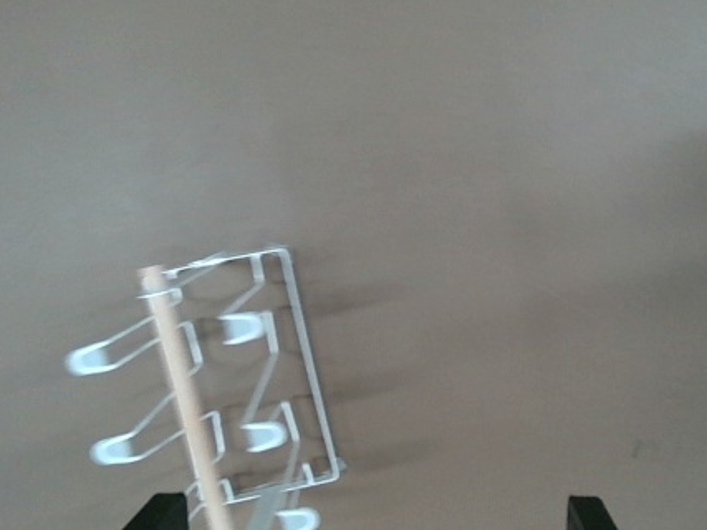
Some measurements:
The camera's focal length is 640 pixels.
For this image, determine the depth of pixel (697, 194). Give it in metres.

0.585 metres

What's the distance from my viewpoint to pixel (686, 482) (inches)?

24.2 inches

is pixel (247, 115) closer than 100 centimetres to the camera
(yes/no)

Yes

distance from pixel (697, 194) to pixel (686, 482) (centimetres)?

29.3 centimetres

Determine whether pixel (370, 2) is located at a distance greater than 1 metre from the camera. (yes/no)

No

